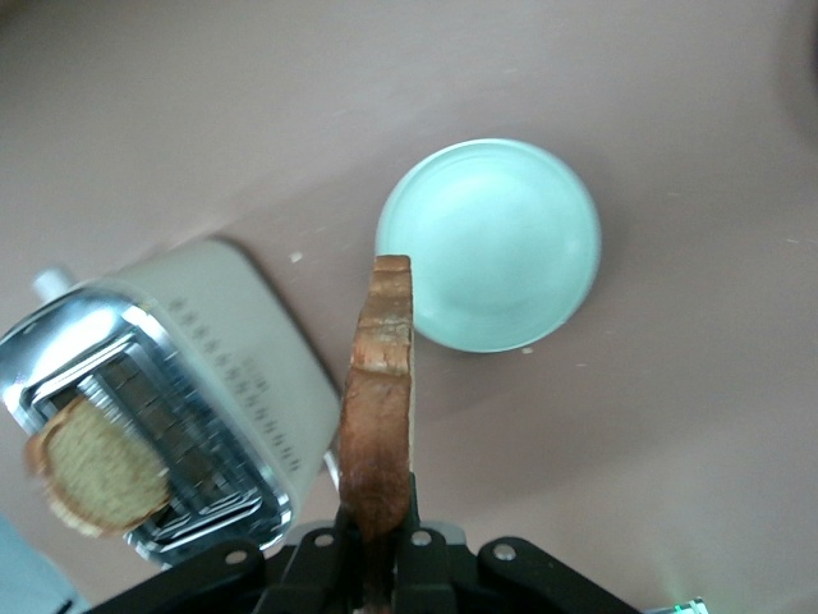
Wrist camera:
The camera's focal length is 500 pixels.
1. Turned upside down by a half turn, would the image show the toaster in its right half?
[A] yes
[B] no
A
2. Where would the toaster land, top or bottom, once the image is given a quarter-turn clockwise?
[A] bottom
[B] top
B
